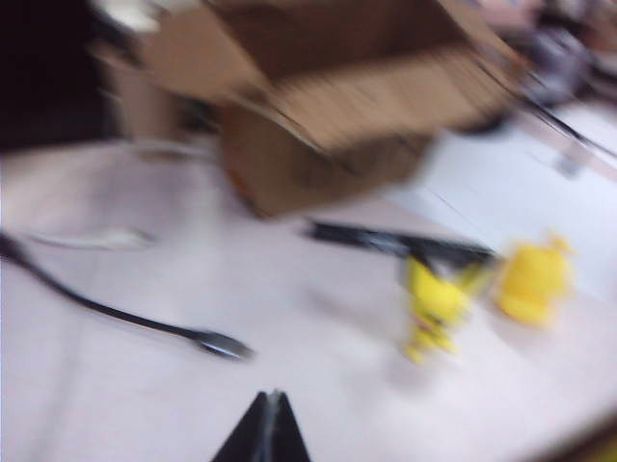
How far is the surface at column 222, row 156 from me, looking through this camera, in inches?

15.3 inches

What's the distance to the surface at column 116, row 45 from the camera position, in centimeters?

38.9 centimeters

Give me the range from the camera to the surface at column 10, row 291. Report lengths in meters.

0.283 meters

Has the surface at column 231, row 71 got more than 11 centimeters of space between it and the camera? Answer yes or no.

Yes

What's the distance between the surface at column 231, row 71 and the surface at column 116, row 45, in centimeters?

19.0 centimeters

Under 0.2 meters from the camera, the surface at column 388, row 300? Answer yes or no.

No

